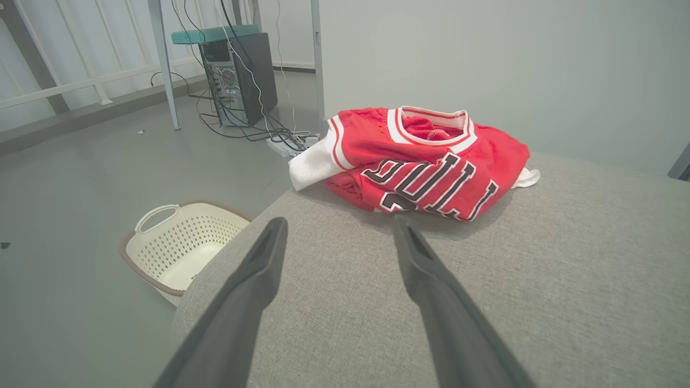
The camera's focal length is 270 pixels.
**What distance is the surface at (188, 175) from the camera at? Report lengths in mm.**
1402 mm or so.

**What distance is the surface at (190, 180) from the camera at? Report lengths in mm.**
1367 mm or so.

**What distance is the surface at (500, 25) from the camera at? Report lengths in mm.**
603 mm or so.

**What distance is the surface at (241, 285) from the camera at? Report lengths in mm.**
73 mm or so.

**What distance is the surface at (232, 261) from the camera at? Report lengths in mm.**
273 mm or so.

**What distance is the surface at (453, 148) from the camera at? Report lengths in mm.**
273 mm or so.

